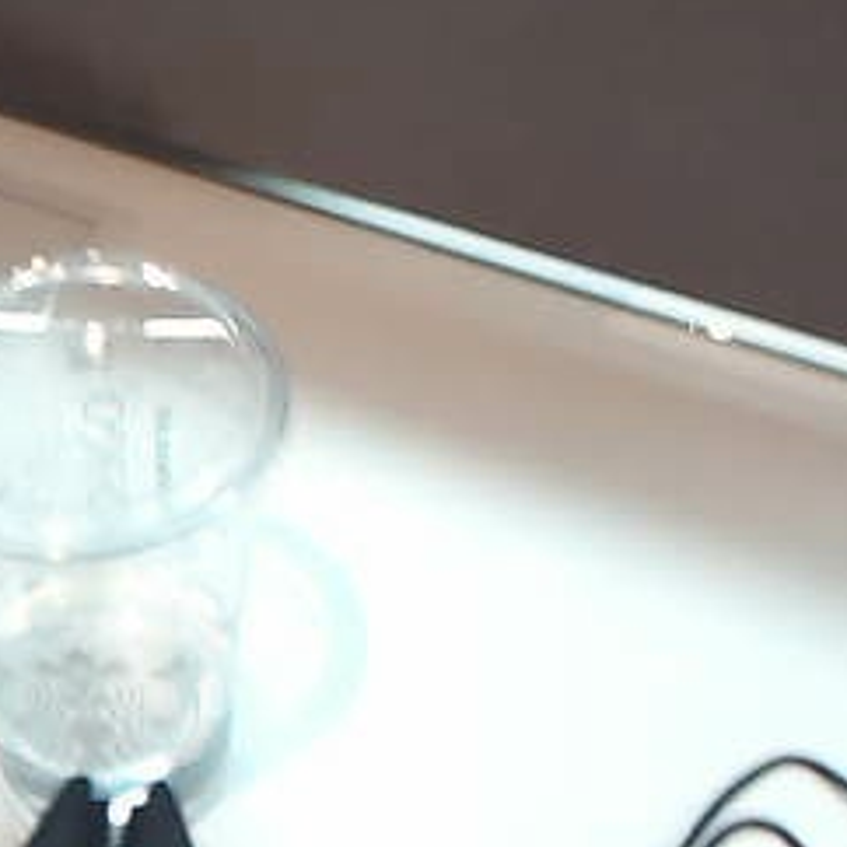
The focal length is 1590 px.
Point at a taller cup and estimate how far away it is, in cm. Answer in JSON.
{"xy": [78, 519], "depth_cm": 34.0}
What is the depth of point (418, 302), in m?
0.609
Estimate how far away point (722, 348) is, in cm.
58.9
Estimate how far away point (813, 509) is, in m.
0.529
